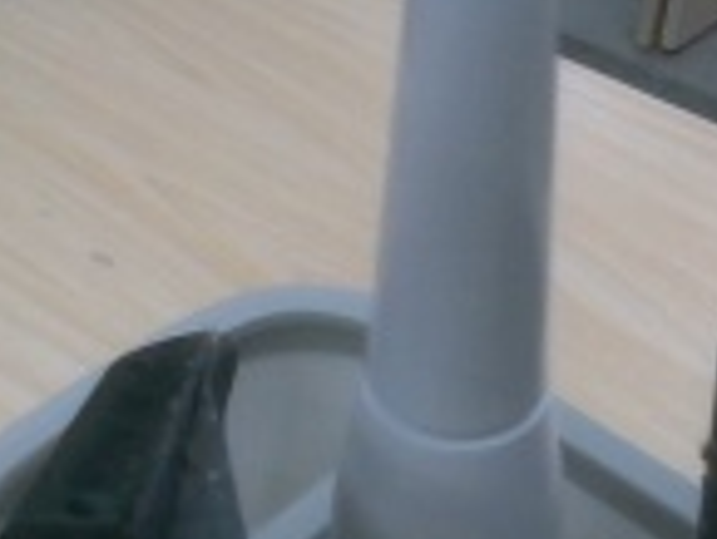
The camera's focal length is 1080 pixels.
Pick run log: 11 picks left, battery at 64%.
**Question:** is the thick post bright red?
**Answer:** No, it's grey.

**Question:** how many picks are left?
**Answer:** 11 picks

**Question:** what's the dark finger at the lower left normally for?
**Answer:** It looks like a gripper finger, used for grasping and holding objects.

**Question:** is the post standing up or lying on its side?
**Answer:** Standing upright.

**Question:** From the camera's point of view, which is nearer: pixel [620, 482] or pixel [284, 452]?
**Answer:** pixel [620, 482]

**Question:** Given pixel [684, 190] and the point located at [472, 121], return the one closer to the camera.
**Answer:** point located at [472, 121]

